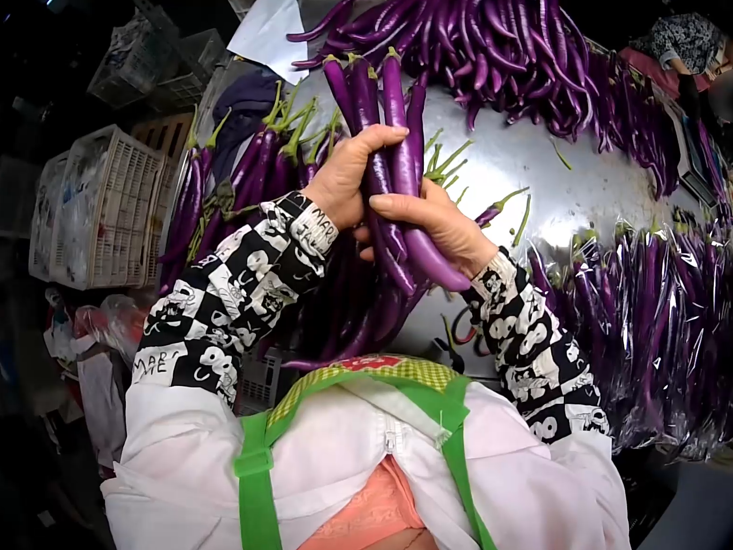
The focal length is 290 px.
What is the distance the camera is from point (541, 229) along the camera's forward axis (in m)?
0.53

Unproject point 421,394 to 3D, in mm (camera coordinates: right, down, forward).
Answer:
(43, 94, 212)

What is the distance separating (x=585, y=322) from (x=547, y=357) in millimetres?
259

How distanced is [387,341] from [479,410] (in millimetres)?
271

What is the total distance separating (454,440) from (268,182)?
1.514ft

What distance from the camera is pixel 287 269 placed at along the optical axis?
0.27 meters

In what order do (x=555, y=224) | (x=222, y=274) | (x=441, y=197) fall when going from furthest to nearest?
(x=555, y=224) → (x=441, y=197) → (x=222, y=274)

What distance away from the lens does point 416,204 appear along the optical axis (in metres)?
0.25

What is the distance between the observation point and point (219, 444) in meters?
0.17

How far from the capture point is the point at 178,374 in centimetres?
20.0

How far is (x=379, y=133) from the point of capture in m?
0.24

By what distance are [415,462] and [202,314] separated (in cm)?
22.4

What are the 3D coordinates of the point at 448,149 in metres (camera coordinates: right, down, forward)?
(0.165, -0.254, 0.533)

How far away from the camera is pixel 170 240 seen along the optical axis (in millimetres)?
539

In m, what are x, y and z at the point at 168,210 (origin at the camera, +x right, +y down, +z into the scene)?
(-0.456, -0.148, 0.546)

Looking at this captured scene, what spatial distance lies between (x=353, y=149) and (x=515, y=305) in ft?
0.71

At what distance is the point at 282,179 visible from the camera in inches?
17.52

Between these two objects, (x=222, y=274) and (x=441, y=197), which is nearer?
(x=222, y=274)

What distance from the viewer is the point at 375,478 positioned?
0.563 ft

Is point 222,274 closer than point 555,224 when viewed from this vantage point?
Yes

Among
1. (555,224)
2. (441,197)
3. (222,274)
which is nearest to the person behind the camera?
(222,274)

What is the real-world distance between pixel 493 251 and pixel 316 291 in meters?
0.27
